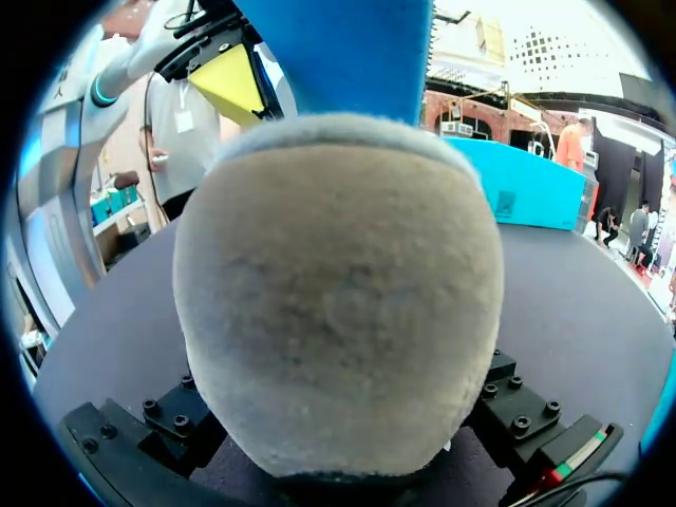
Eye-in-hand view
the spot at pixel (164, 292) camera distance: 17.7 cm
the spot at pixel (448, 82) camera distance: 387.4 cm
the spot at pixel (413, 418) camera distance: 4.0 cm
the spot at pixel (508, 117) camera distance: 385.4 cm
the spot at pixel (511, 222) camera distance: 32.9 cm
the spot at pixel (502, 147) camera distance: 26.2 cm
